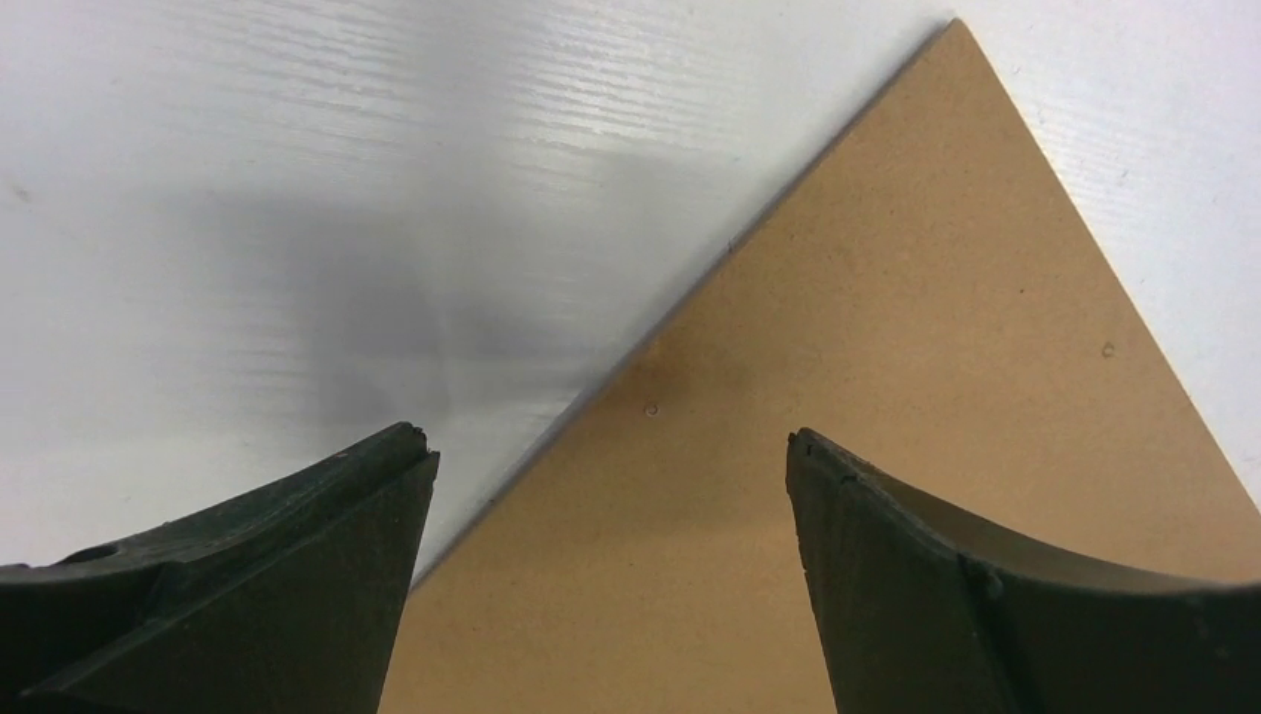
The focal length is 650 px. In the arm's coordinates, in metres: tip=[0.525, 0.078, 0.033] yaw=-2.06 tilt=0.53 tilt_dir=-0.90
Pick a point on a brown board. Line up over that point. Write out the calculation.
Brown board: pixel (912, 320)
Spot straight below the gripper: (590, 398)
Gap right in the image ~ 0.091 m
Gap up in the image ~ 0.016 m
Image right, in the arm's axes = (cos(yaw), sin(yaw)) = (cos(-2.06), sin(-2.06)) = (-0.470, -0.883)
Image up, in the arm's axes = (-sin(yaw), cos(yaw)) = (0.883, -0.470)
Move = gap right * image right + gap up * image up = 0.091 * (-0.470, -0.883) + 0.016 * (0.883, -0.470) = (-0.029, -0.088) m
Goal = tip + move = (0.525, 0.078) + (-0.029, -0.088) = (0.496, -0.010) m
Length of the move = sqrt((-0.029)**2 + (-0.088)**2) = 0.093 m
Lined up before the move (within 0.02 m)? 0.093 >= 0.02, so no
